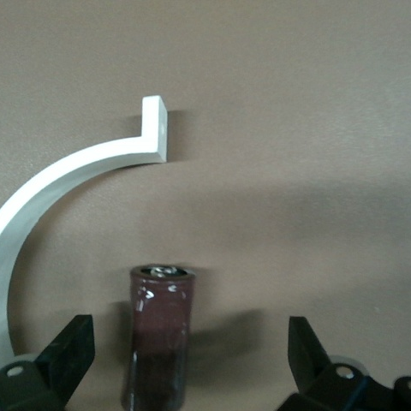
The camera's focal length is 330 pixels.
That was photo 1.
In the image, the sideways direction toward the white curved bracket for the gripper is left.
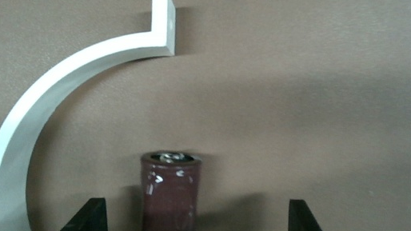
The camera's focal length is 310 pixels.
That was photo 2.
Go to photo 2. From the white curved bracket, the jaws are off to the right as seen in the photo.
